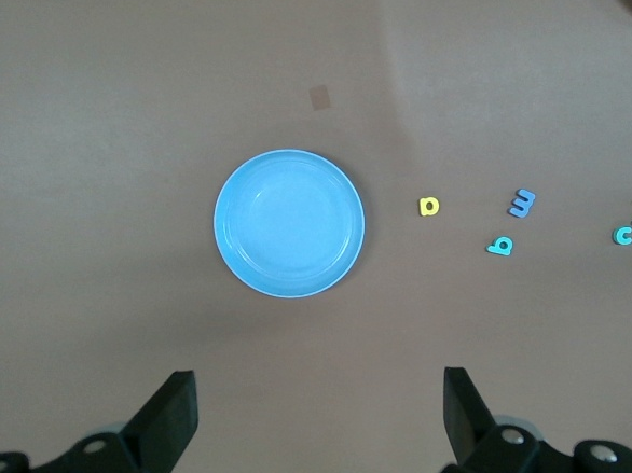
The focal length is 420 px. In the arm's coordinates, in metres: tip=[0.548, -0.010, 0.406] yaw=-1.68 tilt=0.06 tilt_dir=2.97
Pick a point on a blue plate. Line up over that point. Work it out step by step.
Blue plate: pixel (288, 219)
Spot straight below the gripper: (342, 221)
Gap right in the picture ≈ -0.073 m
Gap up in the picture ≈ 0.004 m
Picture right, in the arm's axes = (cos(yaw), sin(yaw)) = (cos(-1.68), sin(-1.68)) = (-0.109, -0.994)
Picture up, in the arm's axes = (-sin(yaw), cos(yaw)) = (0.994, -0.109)
Move = gap right × picture right + gap up × picture up = -0.073 × (-0.109, -0.994) + 0.004 × (0.994, -0.109) = (0.012, 0.072) m
New position = tip + move = (0.548, -0.010) + (0.012, 0.072) = (0.560, 0.062) m
Distance to move = √(0.012² + 0.072²) = 0.073 m
Lined up before the move (within 0.02 m)? 0.073 ≥ 0.02, so no
